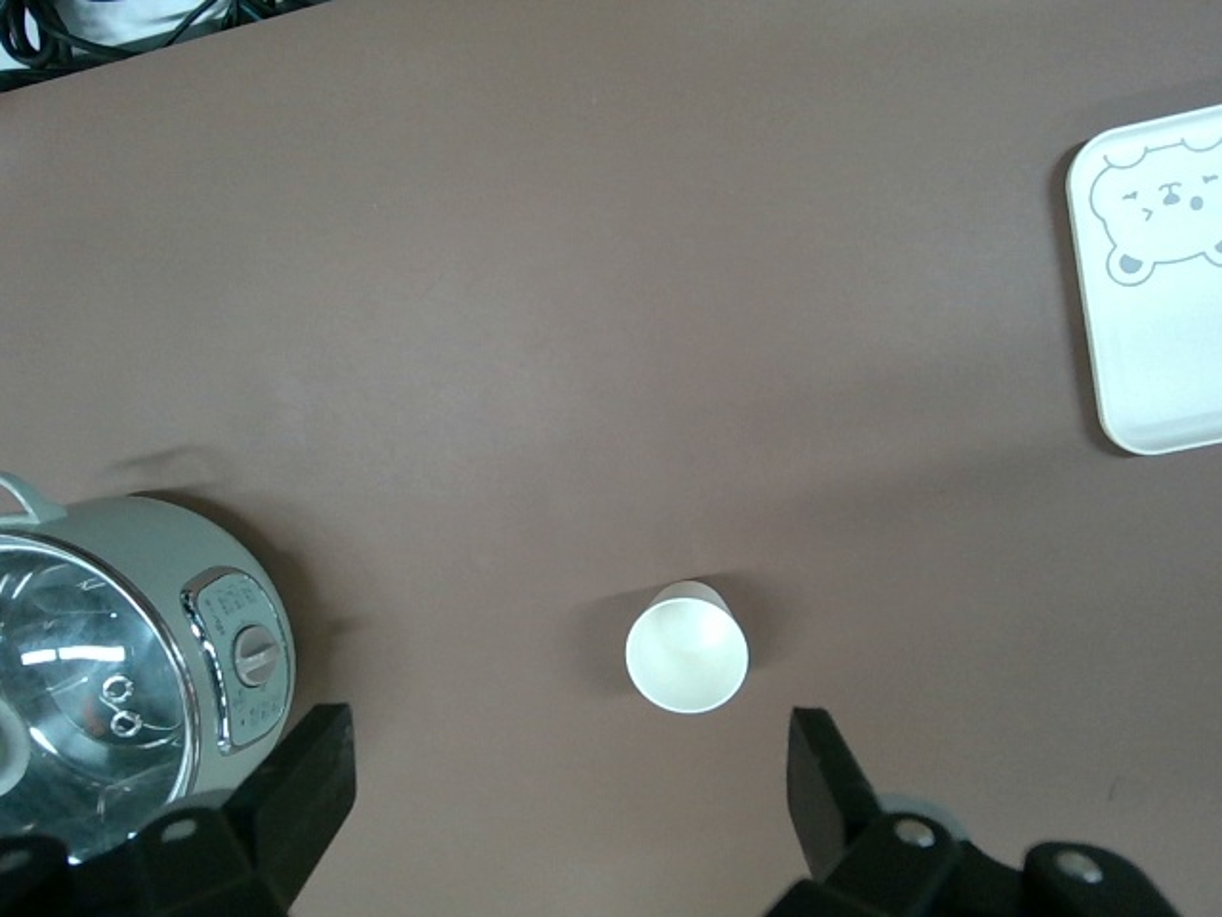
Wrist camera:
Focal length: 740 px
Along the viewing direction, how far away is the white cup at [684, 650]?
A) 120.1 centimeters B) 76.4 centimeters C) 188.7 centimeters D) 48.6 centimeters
D
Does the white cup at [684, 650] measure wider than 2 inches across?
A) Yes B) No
A
